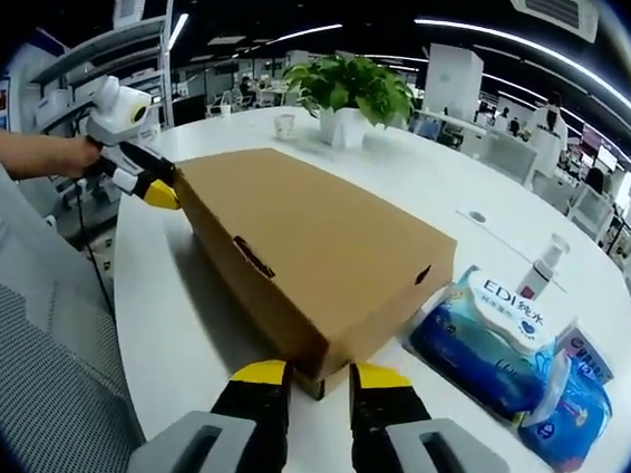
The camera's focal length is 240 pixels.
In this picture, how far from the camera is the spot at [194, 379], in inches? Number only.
6.1

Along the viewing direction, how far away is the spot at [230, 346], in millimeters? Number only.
186

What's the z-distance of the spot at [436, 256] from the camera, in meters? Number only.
0.145

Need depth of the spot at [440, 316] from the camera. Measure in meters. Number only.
0.168

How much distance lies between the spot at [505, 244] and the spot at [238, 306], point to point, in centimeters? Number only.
44.7

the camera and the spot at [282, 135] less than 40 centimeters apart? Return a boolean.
False

